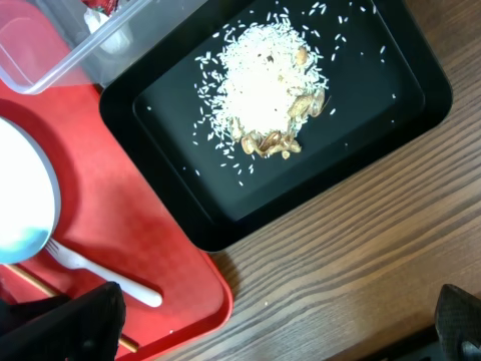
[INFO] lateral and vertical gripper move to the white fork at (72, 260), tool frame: left 25.0 cm; down 17.7 cm
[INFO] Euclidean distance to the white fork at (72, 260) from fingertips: 38.8 cm
